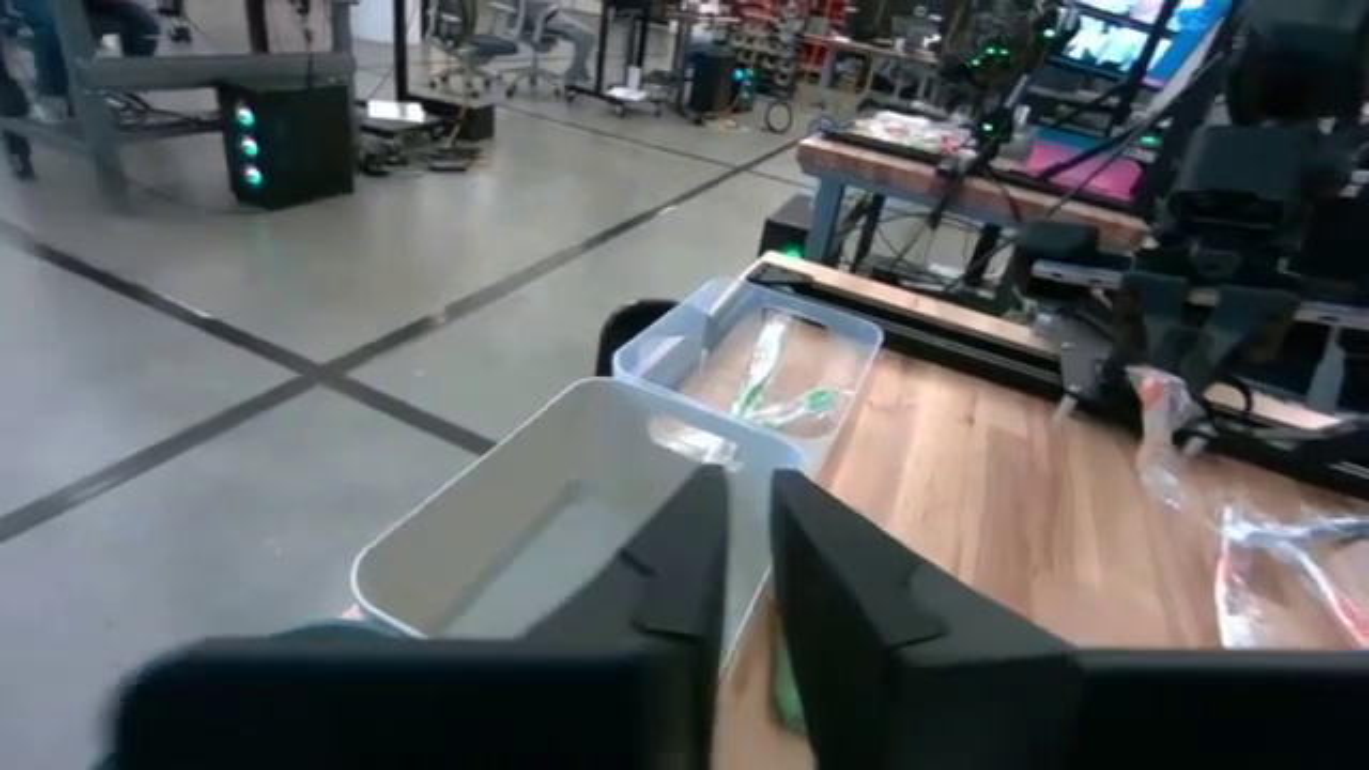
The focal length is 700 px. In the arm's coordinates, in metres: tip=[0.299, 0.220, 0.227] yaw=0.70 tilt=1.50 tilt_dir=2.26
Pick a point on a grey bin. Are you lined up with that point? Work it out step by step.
Grey bin: pixel (544, 525)
Going straight down, the gripper lands: below the picture
Error right in the picture ≈ -0.073 m
Error up in the picture ≈ 0.230 m
Picture right, in the arm's axes = (cos(yaw), sin(yaw)) = (cos(0.70), sin(0.70)) = (0.765, 0.644)
Picture up, in the arm's axes = (-sin(yaw), cos(yaw)) = (-0.644, 0.765)
Move = error right · picture right + error up · picture up = -0.073 · (0.765, 0.644) + 0.230 · (-0.644, 0.765) = (-0.204, 0.129) m
Target = tip + move = (0.299, 0.220) + (-0.204, 0.129) = (0.095, 0.349) m
Length of the move = √((-0.204)² + 0.129²) = 0.241 m
Lined up (within 0.02 m)? 0.241 ≥ 0.02, so no
